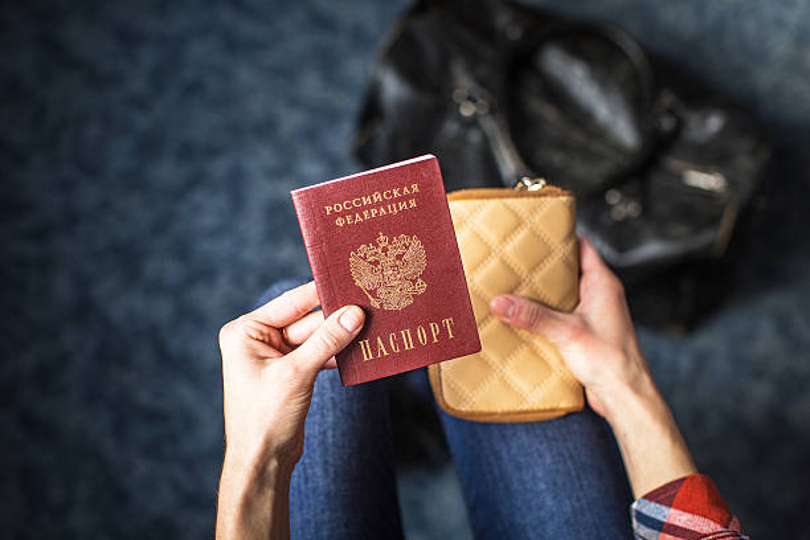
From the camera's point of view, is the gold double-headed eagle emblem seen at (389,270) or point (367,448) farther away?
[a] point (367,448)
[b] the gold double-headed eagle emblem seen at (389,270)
a
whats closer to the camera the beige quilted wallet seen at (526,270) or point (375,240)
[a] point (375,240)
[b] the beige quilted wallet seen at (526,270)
a
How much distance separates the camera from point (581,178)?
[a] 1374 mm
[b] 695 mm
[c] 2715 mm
b
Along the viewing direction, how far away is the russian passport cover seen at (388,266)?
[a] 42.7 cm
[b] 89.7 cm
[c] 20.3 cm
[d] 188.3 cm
a
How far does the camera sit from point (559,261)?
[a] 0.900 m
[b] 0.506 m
b
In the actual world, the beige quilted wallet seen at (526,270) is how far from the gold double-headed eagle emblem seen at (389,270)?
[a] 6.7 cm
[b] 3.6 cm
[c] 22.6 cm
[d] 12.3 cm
d
